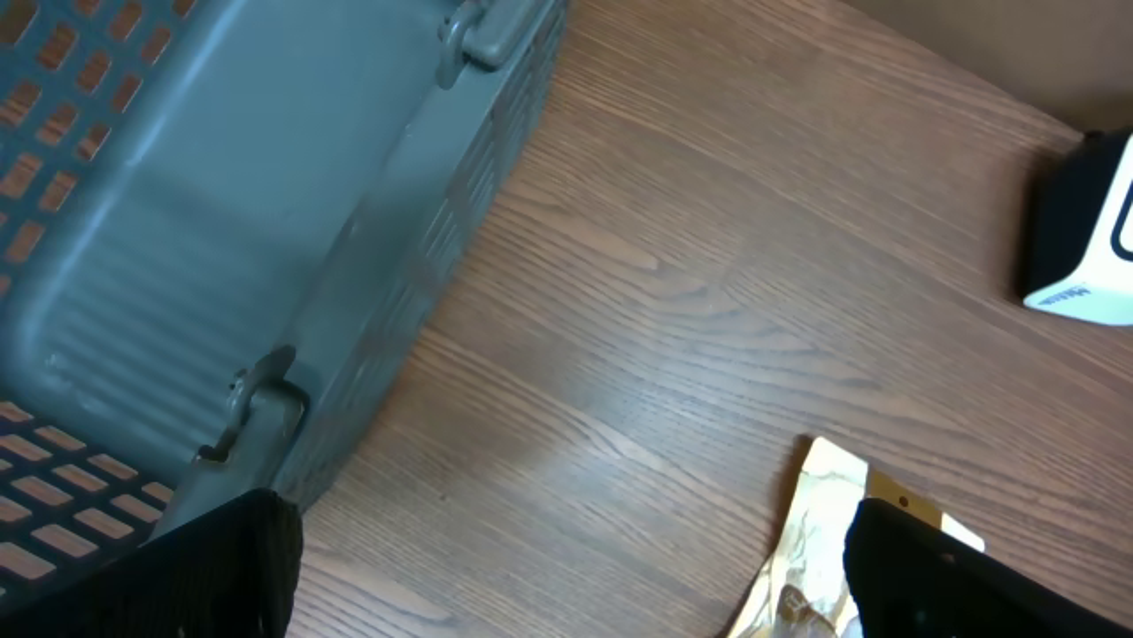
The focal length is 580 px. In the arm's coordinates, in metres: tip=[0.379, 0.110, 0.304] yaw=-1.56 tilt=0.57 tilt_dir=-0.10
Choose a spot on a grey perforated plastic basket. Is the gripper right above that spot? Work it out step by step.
Grey perforated plastic basket: pixel (261, 147)
Where the gripper would land: (532, 417)
Error right in the image ≈ -0.191 m
Error up in the image ≈ 0.182 m
Image right, in the arm's axes = (cos(yaw), sin(yaw)) = (cos(-1.56), sin(-1.56)) = (0.011, -1.000)
Image up, in the arm's axes = (-sin(yaw), cos(yaw)) = (1.000, 0.011)
Move = error right * image right + error up * image up = -0.191 * (0.011, -1.000) + 0.182 * (1.000, 0.011) = (0.180, 0.193) m
Target = tip + move = (0.379, 0.110) + (0.180, 0.193) = (0.559, 0.303) m
Distance to move = sqrt(0.180^2 + 0.193^2) = 0.264 m
Lined up (within 0.02 m)? 0.264 >= 0.02, so no
